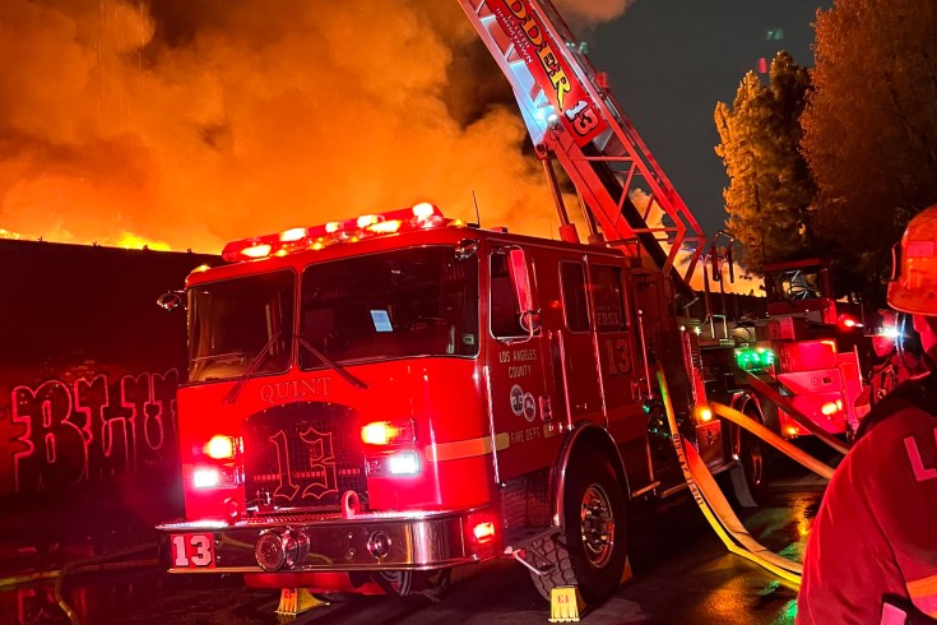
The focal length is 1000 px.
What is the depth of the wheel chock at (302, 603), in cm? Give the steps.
Endpoints: (278, 619), (329, 601)
Physical size: about 37.6 cm
Size in the image = sqrt((329 - 278)^2 + (619 - 601)^2) = 54 px
Depth = focal length * physical size / size in the image = 1000 * 37.6 / 54 = 696.3 cm
